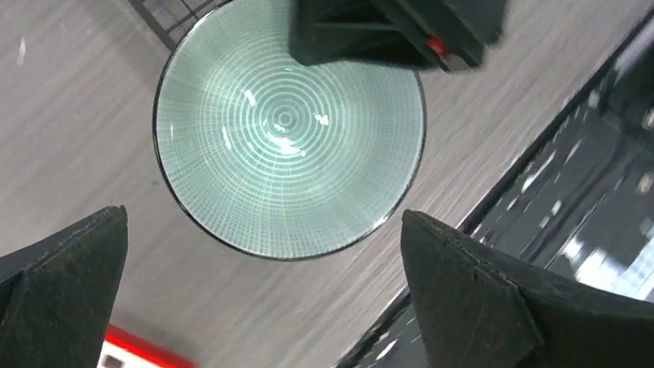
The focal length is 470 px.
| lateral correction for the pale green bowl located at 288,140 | right |
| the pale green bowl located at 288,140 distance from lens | 226 mm |
